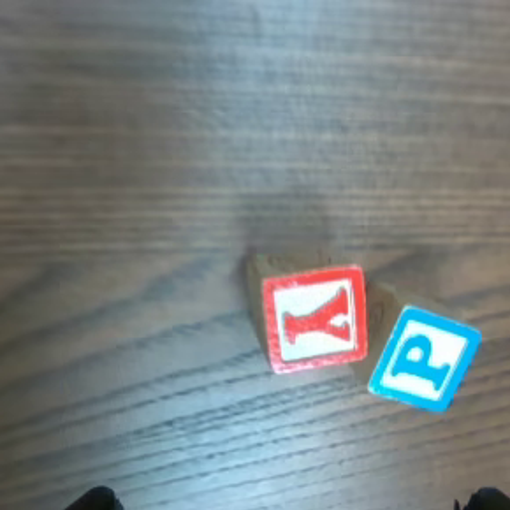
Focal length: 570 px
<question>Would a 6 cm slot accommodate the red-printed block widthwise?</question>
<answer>yes</answer>
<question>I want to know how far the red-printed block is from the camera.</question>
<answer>approximately 16.4 cm</answer>
